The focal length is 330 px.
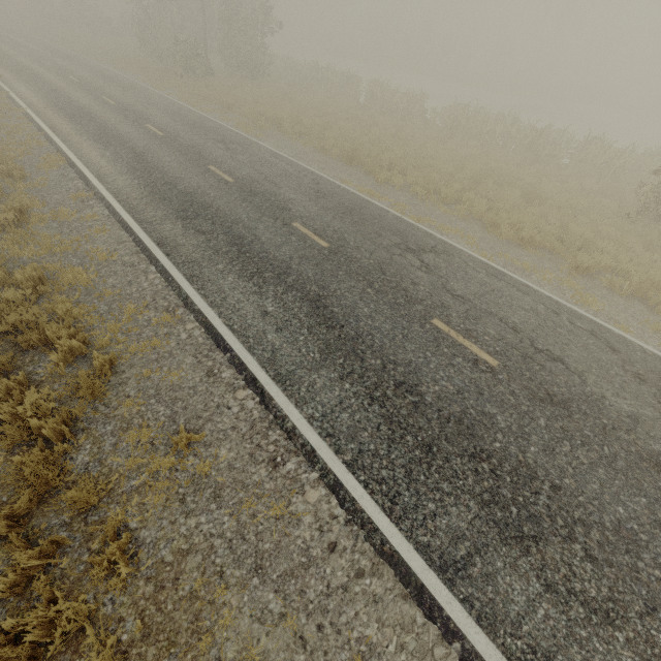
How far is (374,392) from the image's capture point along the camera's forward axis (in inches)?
217

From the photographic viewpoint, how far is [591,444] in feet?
16.9

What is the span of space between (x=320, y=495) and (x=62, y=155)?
14709 millimetres

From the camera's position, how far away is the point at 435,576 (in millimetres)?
3793

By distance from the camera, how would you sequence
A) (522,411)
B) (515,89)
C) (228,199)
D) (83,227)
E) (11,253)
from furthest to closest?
(515,89) → (228,199) → (83,227) → (11,253) → (522,411)

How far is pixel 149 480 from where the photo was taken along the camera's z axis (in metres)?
4.34

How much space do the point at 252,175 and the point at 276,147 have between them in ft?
15.3

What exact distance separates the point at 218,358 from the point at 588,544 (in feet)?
19.5

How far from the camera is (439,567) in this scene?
3.86 metres

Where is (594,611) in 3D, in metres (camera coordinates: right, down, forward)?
(2.92, 3.12, 3.66)

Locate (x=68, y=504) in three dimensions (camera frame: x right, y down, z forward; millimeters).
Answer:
(-3224, 2143, 4070)

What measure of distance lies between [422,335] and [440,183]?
9.66 metres

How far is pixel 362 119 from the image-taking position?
2089 centimetres

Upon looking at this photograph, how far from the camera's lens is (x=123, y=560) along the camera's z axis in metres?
3.62

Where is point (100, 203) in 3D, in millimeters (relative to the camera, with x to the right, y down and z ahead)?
(-6676, -3676, 9602)

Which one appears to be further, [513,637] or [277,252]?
[277,252]

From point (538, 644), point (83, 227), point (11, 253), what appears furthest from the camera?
point (83, 227)

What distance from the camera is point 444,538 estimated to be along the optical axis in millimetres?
4066

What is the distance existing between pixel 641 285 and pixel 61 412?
43.6 feet

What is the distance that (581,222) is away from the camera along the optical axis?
12.6m

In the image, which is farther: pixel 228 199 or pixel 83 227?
pixel 228 199

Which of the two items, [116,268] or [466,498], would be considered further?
[116,268]
